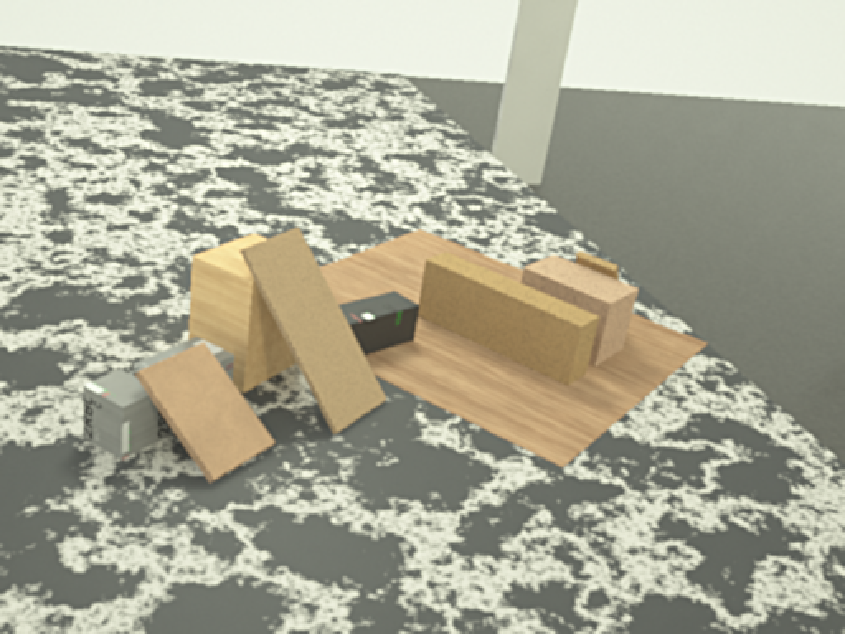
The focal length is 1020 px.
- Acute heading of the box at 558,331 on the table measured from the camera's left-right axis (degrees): 37
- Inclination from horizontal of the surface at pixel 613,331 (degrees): 89
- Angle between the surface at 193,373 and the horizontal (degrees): 35
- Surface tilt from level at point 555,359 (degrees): 90
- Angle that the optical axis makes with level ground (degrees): 26
